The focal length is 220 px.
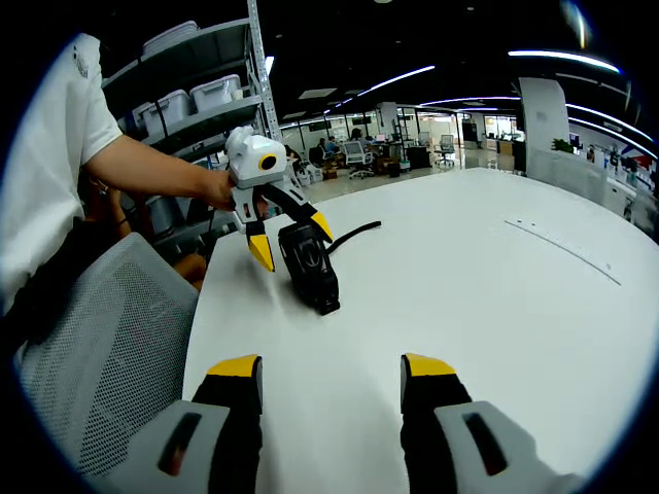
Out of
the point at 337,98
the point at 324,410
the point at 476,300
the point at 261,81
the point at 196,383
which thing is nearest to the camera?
the point at 324,410

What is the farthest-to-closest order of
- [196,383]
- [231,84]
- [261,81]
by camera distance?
[231,84], [261,81], [196,383]

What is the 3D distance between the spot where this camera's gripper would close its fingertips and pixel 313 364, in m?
0.070

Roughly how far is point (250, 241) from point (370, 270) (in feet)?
0.544

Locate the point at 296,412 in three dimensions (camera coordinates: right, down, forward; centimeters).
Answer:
(-3.0, 12.7, 13.9)

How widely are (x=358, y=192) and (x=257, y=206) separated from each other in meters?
0.412

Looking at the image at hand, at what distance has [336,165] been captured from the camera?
5267 mm

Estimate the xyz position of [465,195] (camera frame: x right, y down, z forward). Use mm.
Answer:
(363, -161, 501)

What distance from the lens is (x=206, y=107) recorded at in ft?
2.788

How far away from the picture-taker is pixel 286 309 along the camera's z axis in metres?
0.255

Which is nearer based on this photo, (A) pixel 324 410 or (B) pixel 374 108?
(A) pixel 324 410

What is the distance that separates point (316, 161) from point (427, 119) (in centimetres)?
345.3

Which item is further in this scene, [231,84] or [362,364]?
[231,84]

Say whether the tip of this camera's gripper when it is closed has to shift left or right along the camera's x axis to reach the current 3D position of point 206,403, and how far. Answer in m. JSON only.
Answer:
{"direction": "left", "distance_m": 0.051}

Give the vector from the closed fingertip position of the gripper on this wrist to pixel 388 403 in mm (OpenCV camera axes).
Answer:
(38, 52, 7)

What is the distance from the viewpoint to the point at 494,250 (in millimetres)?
266

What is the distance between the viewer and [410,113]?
4.989 m

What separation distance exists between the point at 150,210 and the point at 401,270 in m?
1.459

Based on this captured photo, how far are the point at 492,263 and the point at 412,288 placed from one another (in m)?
0.130

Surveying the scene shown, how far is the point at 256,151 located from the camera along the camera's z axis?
24.9 cm

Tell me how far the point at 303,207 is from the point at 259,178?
76 mm

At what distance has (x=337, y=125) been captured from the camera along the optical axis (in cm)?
526.0

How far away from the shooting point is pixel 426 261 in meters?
0.283

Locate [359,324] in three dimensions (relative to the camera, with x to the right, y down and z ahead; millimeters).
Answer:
(27, 73, 214)

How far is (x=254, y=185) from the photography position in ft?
0.952

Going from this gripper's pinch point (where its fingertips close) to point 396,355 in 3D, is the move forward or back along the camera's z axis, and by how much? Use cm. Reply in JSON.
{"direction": "forward", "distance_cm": 4.6}
